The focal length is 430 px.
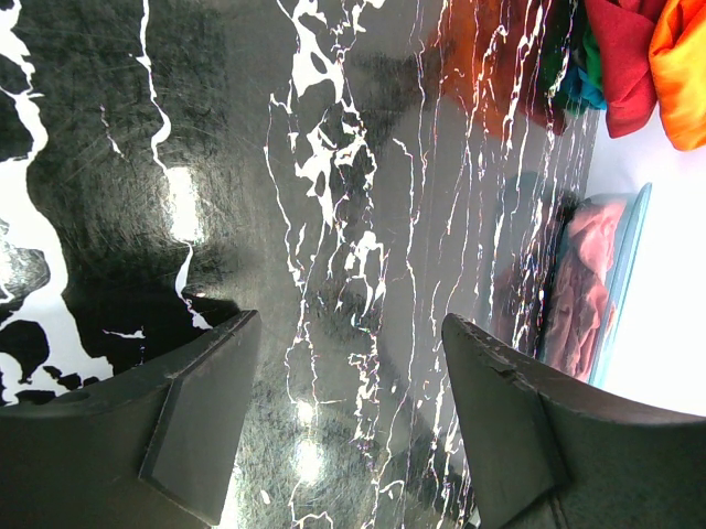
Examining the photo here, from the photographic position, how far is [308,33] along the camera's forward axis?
14.5 centimetres

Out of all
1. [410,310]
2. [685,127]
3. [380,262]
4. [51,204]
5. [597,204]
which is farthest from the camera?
[597,204]

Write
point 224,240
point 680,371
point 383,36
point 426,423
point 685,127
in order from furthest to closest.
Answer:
point 680,371 → point 685,127 → point 426,423 → point 383,36 → point 224,240

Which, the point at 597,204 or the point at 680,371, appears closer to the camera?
the point at 597,204

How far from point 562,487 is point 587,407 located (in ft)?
0.044

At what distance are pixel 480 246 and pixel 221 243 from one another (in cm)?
23.7

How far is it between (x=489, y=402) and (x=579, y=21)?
0.459 m

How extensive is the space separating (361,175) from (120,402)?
0.461ft

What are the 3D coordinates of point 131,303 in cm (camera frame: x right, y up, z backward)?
(-6.1, -1.0, -11.6)

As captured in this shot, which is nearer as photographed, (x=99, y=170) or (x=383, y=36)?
(x=99, y=170)

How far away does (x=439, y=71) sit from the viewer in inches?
8.71

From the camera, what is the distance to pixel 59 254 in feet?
0.326

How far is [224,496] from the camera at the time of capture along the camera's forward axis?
115 mm

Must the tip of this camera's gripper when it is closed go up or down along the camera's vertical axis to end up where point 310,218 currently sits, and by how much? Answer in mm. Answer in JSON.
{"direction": "up", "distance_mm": 39}

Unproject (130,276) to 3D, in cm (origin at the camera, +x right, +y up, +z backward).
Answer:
(-6.0, -0.2, -11.4)

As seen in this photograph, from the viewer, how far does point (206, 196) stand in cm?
12.8

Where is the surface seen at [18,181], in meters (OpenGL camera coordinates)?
(-0.071, 0.018, -0.090)

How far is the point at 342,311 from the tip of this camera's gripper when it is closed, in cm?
4.9

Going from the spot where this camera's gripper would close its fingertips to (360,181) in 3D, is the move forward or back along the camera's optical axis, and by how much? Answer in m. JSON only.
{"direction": "forward", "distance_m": 0.038}

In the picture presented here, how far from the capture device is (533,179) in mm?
406

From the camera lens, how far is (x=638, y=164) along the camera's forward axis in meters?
0.655

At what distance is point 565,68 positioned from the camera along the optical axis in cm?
41.5

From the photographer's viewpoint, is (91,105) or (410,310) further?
(410,310)

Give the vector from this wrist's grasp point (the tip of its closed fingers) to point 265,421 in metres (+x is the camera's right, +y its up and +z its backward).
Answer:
(-0.034, -0.042, -0.022)

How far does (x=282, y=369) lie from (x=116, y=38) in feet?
0.403

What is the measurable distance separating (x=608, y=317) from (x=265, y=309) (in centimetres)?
53.7

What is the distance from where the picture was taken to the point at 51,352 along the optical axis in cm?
10.3
